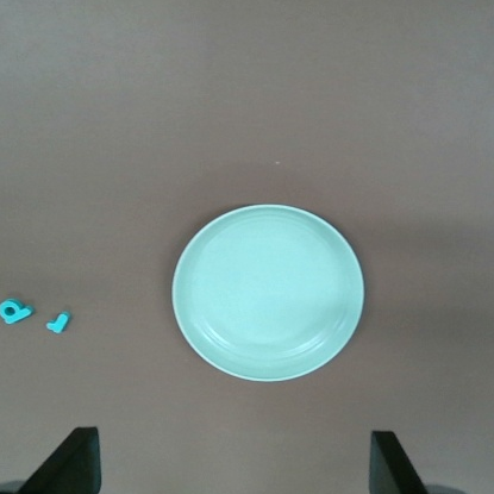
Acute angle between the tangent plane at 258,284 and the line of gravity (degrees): 90 degrees
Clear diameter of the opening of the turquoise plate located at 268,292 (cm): 18.7 centimetres
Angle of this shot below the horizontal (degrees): 74 degrees
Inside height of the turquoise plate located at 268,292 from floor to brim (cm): 2.0 centimetres
